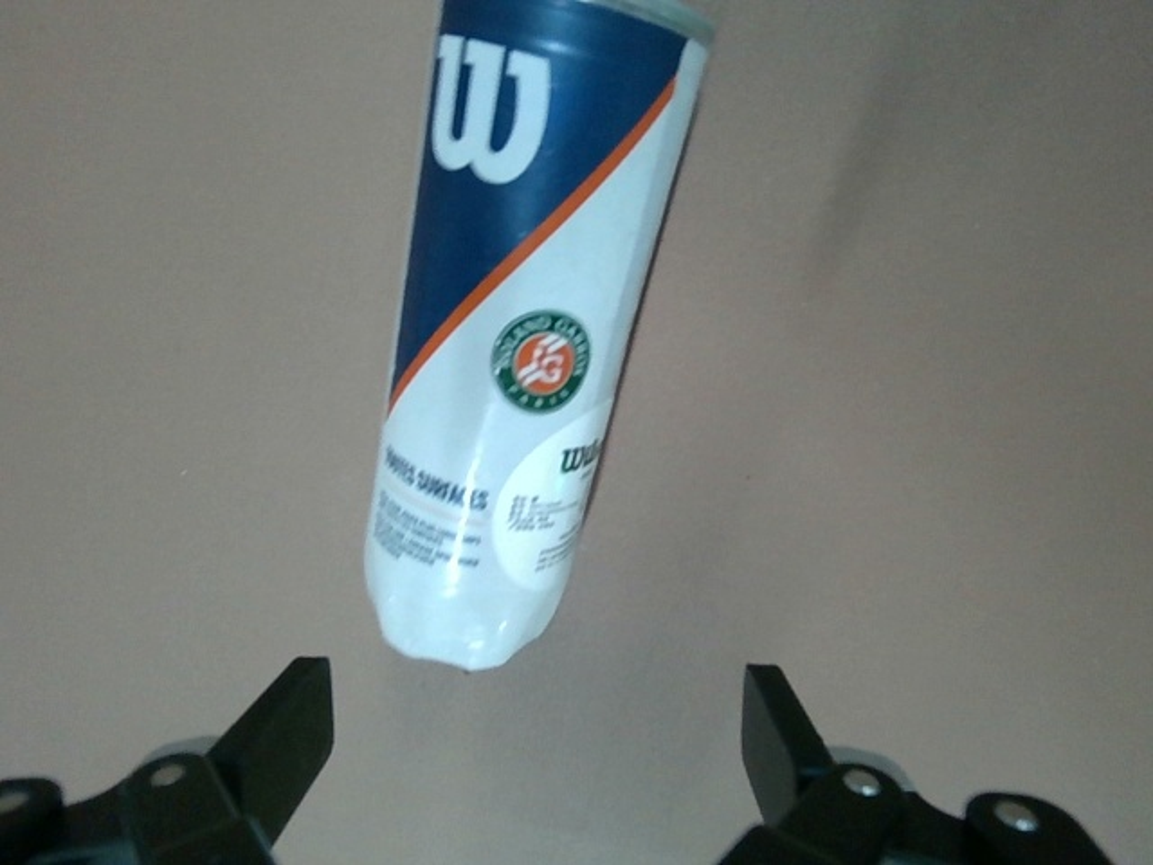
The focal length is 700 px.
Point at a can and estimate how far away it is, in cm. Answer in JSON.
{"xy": [562, 100], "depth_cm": 16.7}
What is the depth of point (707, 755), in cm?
33.8
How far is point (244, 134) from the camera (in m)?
0.244
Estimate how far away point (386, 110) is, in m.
0.238
